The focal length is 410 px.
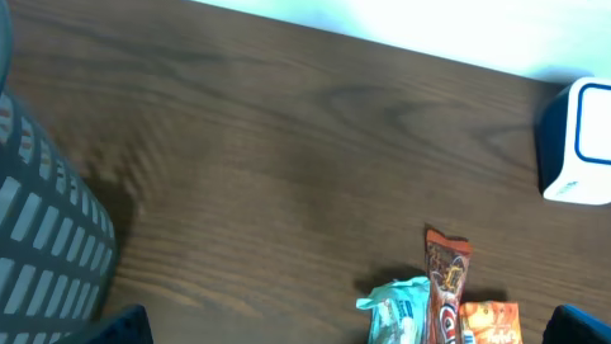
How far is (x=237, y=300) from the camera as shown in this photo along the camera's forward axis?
1.320ft

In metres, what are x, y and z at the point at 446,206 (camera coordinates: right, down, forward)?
(0.158, 0.038, 0.446)

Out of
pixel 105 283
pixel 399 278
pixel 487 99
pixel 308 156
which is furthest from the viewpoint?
pixel 487 99

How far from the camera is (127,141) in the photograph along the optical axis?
1.519ft

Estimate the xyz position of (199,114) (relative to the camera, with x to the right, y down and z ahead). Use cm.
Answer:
(-11.7, -6.4, 47.9)

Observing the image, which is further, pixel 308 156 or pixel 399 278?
pixel 308 156

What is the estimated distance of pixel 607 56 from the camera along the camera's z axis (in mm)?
456

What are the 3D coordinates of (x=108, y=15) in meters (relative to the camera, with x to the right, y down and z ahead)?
(-0.237, -0.189, 0.527)

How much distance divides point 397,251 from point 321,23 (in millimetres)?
301

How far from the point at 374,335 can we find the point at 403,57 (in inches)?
13.37

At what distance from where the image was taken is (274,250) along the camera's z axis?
422 millimetres

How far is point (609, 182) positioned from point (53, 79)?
0.618m

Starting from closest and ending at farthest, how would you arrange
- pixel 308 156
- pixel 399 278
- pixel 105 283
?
pixel 105 283, pixel 399 278, pixel 308 156

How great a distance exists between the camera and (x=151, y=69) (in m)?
0.500

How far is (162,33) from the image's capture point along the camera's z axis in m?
0.520

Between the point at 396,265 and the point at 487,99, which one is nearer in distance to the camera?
the point at 396,265

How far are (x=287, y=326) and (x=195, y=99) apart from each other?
271 mm

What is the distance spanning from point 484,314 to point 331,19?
1.250 feet

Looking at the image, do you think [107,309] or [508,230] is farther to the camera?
[508,230]

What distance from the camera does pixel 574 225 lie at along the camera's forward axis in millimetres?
442

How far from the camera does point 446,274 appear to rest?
0.412 meters

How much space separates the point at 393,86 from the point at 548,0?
18.9 centimetres

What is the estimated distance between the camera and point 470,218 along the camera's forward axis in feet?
1.446
